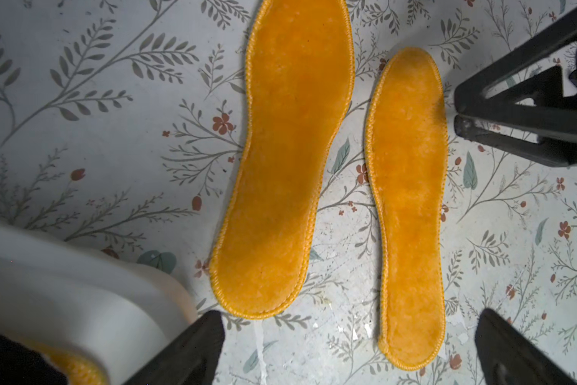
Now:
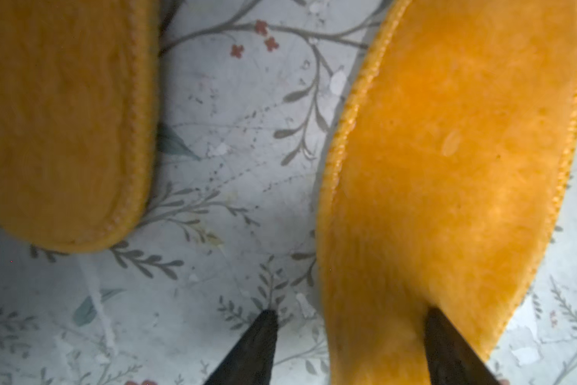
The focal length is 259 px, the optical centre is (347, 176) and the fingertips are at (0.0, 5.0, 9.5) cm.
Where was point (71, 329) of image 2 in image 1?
[241, 376]
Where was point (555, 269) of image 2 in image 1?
[465, 291]
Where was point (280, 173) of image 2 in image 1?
[357, 262]
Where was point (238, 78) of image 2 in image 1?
[341, 223]
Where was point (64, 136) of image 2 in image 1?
[275, 256]
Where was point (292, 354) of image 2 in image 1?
[363, 363]
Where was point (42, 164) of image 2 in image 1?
[262, 271]
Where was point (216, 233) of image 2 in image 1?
[328, 297]
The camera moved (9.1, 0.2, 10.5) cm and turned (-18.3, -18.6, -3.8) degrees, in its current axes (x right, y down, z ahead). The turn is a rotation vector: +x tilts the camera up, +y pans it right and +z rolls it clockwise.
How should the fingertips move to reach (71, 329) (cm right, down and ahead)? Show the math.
Match in image 1: (241, 376)
Lens distortion: small
With the camera's turn undone = (241, 376) rotated by (18.3, 18.6, 3.8) degrees = (332, 255)
Shift in x = 332 - 71 = 261 px
Pixels from centre = 332 - 347 = -15 px
Depth = (focal length * move right - pixels from centre * move ahead) / shift = (259 * 9.1 - (-15) * 10.5) / 261 = (2356.9 - (-157.5)) / 261 = 2514.4 / 261 = 9.6 cm
Right of the camera ~ -10.3 cm
Down from the camera ~ 5.4 cm
Offset = (right, down, depth) - fingertips = (-10.3, 5.4, 9.6) - (0.0, 5.0, 9.5) = (-10.3, 0.4, 0.1) cm
Would closing now pinch that exact spot? no
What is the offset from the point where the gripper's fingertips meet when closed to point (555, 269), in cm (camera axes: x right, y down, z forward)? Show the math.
Match in image 1: (465, 291)
Lens distortion: small, but non-square pixels can throw off triangulation
Estimated depth ~ 9.3 cm
Right of the camera ~ 7.5 cm
Down from the camera ~ 3.1 cm
Offset = (right, down, depth) - fingertips = (7.5, 3.1, 9.3) - (0.0, 5.0, 9.5) = (7.5, -1.9, -0.2) cm
Would closing now pinch that exact spot? no
